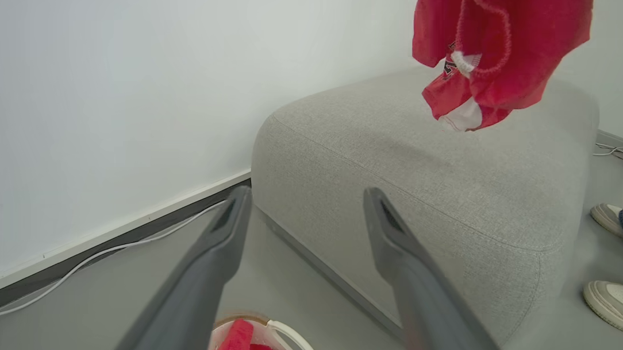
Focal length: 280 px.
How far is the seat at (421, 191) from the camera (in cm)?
43.1
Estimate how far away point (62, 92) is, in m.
0.407
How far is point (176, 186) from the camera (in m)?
0.638
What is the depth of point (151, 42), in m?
0.462
